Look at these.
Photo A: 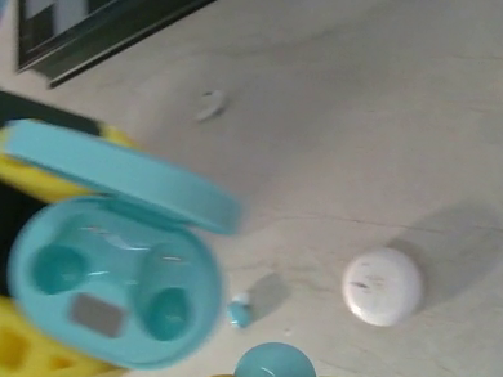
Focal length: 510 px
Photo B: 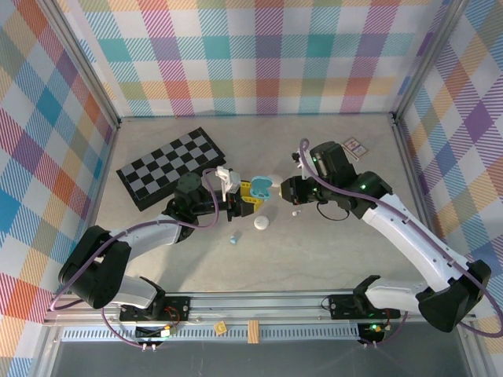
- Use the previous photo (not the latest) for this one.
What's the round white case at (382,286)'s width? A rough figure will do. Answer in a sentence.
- The true width of the round white case at (382,286) is 49 millimetres.
